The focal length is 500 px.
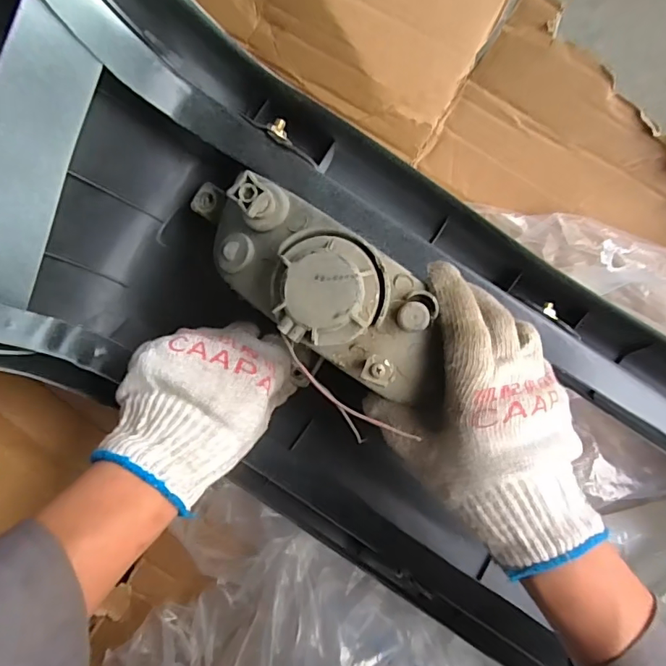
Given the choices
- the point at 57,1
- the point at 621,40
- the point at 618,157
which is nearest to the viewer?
the point at 57,1

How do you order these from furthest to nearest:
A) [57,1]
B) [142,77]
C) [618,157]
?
1. [618,157]
2. [142,77]
3. [57,1]

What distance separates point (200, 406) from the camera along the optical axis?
0.941 ft

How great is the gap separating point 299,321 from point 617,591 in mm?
212

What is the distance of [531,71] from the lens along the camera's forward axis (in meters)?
0.38

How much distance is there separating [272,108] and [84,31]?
0.14 meters

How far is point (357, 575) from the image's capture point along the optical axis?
38.8 centimetres

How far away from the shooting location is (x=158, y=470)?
0.27m

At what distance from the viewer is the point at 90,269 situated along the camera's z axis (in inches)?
14.73

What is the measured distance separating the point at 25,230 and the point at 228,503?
226 mm

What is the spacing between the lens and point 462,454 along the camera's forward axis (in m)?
0.26

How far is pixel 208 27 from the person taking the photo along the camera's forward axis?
342mm

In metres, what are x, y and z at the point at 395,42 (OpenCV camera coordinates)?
(0.049, -0.229, 0.396)

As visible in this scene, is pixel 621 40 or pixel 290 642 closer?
pixel 290 642

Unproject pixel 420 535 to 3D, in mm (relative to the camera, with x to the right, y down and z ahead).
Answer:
(68, 157, 388)

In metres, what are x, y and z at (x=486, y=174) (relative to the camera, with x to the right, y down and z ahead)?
(0.125, -0.128, 0.407)

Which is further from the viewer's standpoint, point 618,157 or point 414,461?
point 618,157

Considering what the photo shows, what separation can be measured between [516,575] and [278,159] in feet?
0.96

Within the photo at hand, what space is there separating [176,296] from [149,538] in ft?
0.68

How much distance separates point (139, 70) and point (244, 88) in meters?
0.09

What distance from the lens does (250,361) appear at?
0.30 metres

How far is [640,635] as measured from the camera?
24.2 cm

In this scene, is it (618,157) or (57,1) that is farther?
(618,157)
